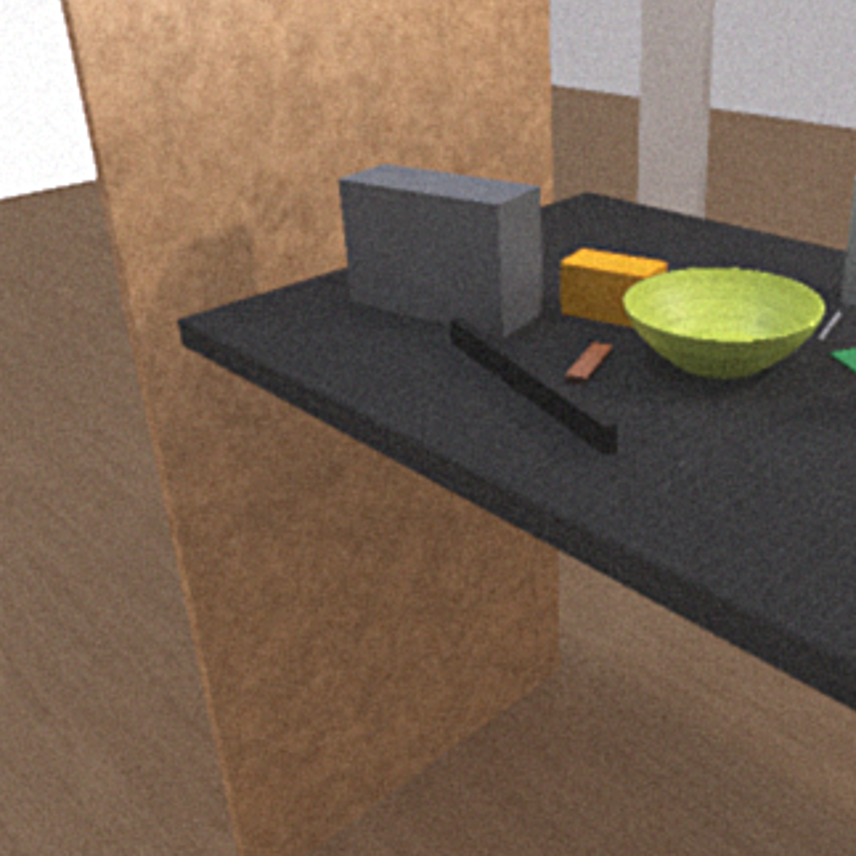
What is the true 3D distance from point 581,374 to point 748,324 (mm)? Around 171mm
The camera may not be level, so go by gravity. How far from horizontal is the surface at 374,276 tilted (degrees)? Around 90°
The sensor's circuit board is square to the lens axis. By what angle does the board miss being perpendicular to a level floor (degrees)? Around 28°
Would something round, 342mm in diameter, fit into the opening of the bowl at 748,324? Nope
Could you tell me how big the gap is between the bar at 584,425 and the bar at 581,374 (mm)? Around 31mm
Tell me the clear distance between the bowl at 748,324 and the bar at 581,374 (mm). Around 30mm
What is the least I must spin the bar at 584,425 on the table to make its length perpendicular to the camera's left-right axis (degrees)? Around 24°
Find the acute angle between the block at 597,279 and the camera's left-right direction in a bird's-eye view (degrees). Around 36°
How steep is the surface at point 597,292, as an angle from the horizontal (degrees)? Around 90°
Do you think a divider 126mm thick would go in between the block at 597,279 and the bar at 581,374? Nope
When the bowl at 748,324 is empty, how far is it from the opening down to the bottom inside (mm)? Around 44mm
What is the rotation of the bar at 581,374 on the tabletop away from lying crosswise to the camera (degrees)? Around 62°
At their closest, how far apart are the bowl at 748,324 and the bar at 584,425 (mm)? Around 87mm
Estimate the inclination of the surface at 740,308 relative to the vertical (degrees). Around 43°
